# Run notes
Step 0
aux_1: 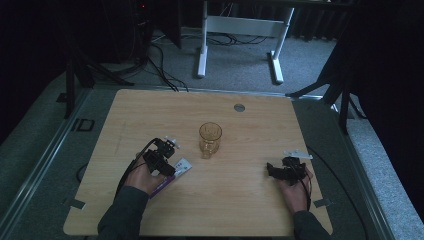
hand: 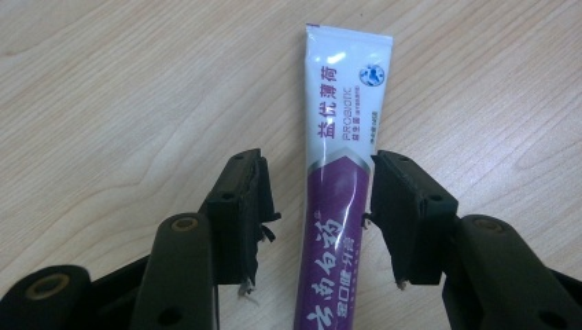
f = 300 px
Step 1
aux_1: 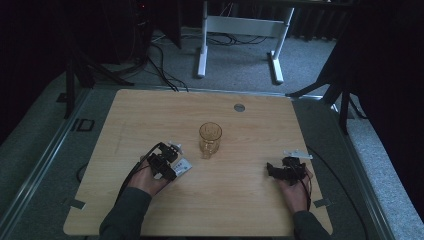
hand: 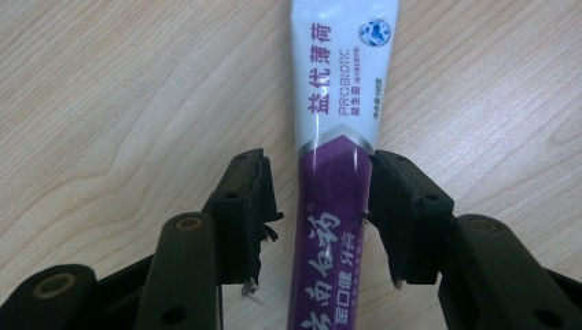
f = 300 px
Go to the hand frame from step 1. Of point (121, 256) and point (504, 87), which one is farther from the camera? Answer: point (121, 256)
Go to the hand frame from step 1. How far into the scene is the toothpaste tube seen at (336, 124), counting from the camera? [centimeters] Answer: 11.6 cm
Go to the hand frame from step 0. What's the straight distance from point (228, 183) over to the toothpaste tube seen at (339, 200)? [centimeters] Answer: 6.9 cm
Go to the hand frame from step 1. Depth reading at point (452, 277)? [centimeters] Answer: 6.9 cm
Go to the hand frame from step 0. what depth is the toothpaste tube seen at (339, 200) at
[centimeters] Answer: 13.9 cm
